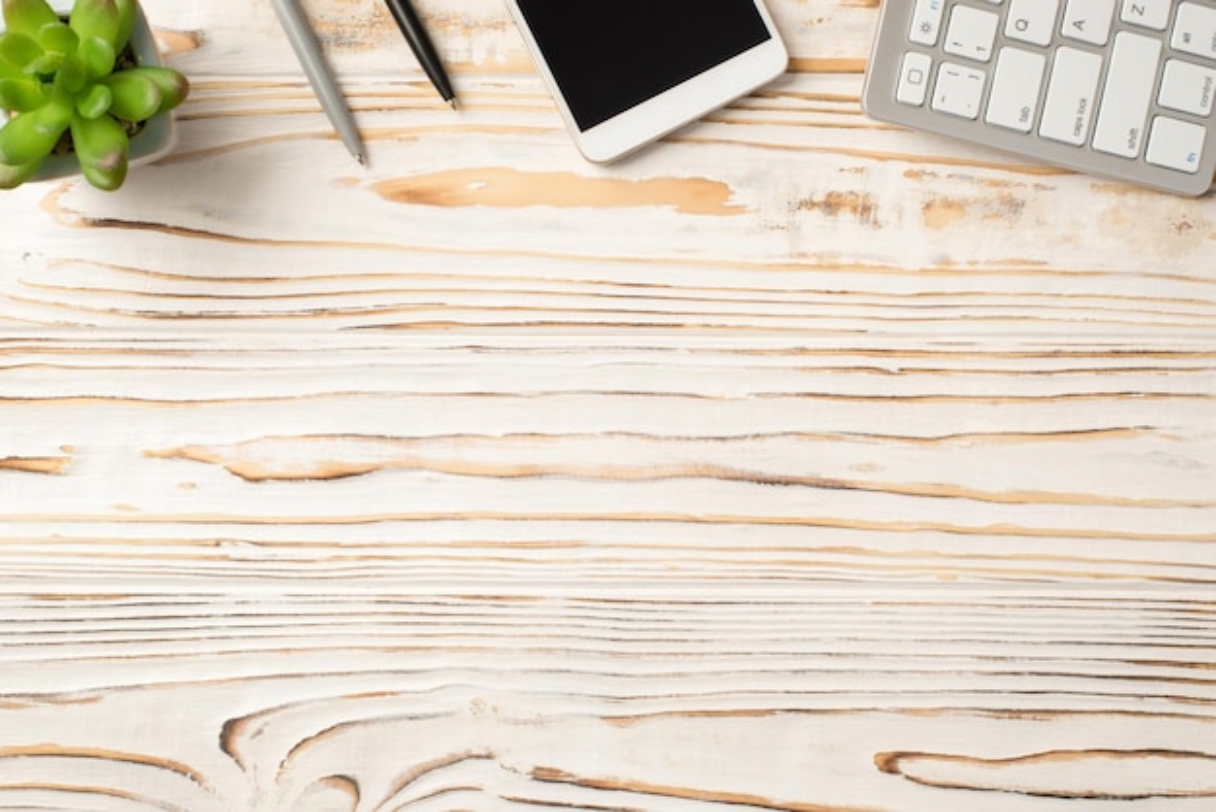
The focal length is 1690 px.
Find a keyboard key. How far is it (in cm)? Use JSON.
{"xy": [1127, 94], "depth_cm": 56.8}
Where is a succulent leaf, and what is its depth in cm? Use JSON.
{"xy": [101, 150], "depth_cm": 50.9}
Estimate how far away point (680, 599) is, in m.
0.576
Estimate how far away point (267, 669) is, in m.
0.572
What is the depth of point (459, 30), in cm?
57.4
